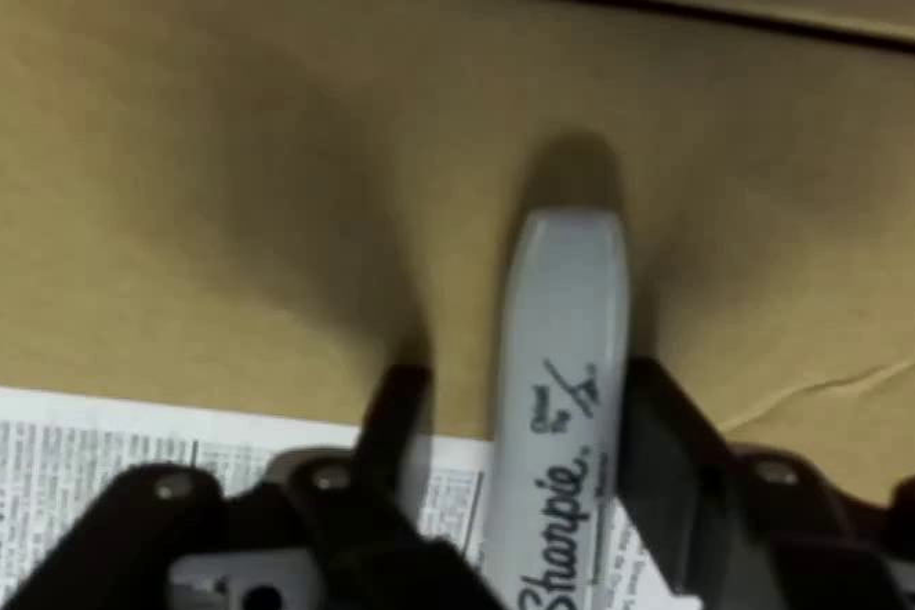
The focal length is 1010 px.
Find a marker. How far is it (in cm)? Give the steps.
Location: (565, 315)
Edges: (494, 418), (617, 433)
Size in the image = sqrt((617 - 494)^2 + (433 - 418)^2) = 124 px
Real size ≈ 1.8 cm
Depth = focal length * real size / size in the image = 1010 * 1.8 / 124 = 14.7 cm
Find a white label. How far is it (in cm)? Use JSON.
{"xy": [43, 442], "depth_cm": 15.9}
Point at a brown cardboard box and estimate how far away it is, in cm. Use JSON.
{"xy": [18, 111], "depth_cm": 14.7}
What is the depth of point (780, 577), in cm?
9.8
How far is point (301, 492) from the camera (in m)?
0.119
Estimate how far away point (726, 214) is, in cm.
15.8
